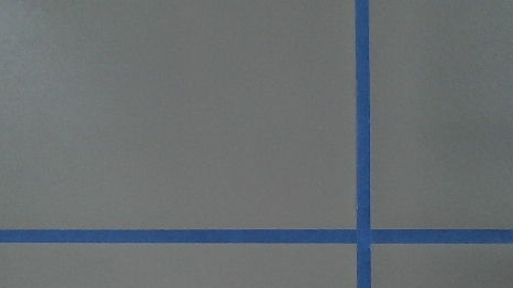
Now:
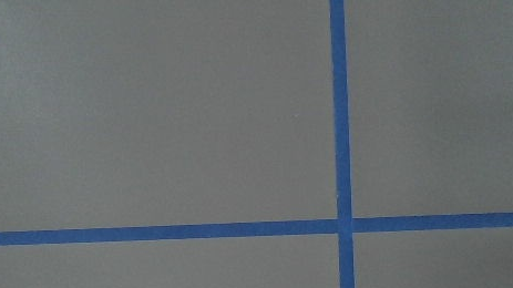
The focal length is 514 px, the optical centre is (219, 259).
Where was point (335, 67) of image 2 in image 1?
[359, 83]
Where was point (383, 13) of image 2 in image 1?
[407, 34]
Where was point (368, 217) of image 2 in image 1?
[386, 229]
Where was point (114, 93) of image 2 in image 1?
[144, 100]
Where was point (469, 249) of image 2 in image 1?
[482, 263]
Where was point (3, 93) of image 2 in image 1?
[35, 95]
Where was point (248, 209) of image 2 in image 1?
[270, 217]
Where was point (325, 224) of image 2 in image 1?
[344, 234]
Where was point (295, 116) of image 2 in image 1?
[318, 129]
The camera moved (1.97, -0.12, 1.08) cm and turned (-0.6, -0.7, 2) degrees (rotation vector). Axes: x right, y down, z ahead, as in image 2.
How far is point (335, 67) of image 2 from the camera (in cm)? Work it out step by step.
Same point in image 1: (359, 83)
Lens distortion: small
Corrected for the turn = (359, 83) rotated by (0.6, 0.7, -2) degrees = (360, 71)
Parallax in x = 360 - 335 = 25 px
Pixels from centre = 360 - 219 = 141 px
Depth = (focal length · move right - pixels from centre · move ahead) / parallax = (514 · 1.97 - 141 · 1.08) / 25 = (1012.58 - 152.28) / 25 = 860.3 / 25 = 34.4 cm
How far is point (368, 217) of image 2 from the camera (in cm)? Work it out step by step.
Same point in image 1: (386, 229)
Lens distortion: small
Corrected for the turn = (386, 229) rotated by (0.6, 0.7, -2) degrees = (392, 218)
Parallax in x = 392 - 368 = 24 px
Pixels from centre = 392 - 219 = 173 px
Depth = (focal length · move right - pixels from centre · move ahead) / parallax = (514 · 1.97 - 173 · 1.08) / 24 = (1012.58 - 186.84) / 24 = 825.74 / 24 = 34.4 cm
